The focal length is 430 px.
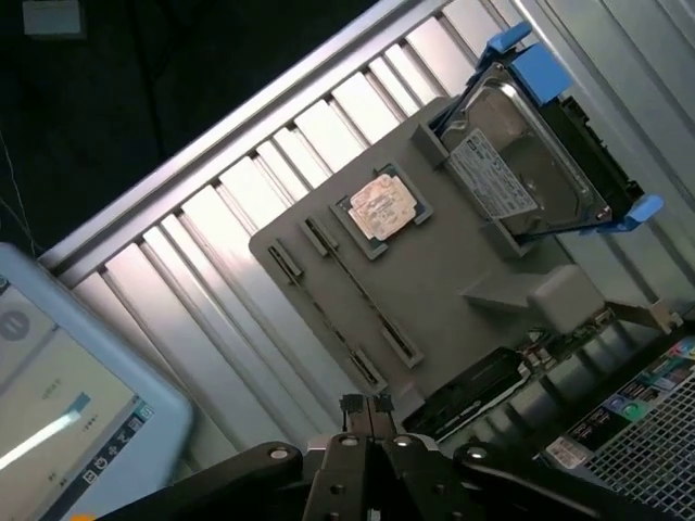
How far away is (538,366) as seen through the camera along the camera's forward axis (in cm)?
28.7

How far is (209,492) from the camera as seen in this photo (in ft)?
0.272

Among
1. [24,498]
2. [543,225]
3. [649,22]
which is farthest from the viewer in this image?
[649,22]

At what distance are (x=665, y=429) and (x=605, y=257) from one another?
143 mm

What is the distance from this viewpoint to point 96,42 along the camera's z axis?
115.4cm

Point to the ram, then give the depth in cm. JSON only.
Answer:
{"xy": [357, 286], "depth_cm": 34.4}

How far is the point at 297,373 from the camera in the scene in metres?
0.357

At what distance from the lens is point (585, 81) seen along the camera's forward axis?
0.368 metres

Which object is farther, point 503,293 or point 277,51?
point 277,51

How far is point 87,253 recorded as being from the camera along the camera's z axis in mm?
357

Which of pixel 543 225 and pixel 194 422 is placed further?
pixel 194 422

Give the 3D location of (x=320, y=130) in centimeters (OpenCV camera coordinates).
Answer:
(-2.1, -11.4, 36.1)

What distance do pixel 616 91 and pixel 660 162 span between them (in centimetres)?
7.3

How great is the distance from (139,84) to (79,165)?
10.77 inches

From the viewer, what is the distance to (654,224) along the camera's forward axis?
368mm

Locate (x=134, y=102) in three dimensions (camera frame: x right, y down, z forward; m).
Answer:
(-0.574, -0.442, 1.147)

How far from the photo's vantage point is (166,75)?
114.7cm

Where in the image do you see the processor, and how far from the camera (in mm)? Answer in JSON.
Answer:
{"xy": [380, 206], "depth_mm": 340}

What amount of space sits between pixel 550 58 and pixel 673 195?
252mm
